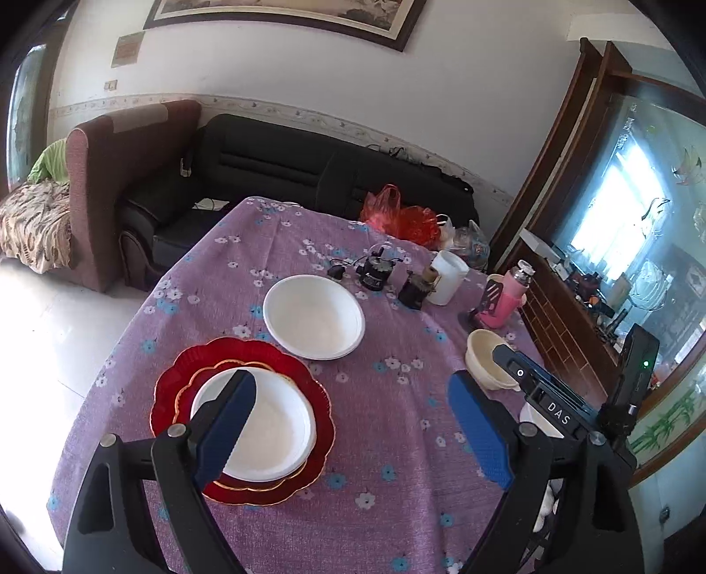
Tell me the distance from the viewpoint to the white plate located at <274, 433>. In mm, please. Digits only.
268
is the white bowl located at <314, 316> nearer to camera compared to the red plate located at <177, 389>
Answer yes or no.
No.
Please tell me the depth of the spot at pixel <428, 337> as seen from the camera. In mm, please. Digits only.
524
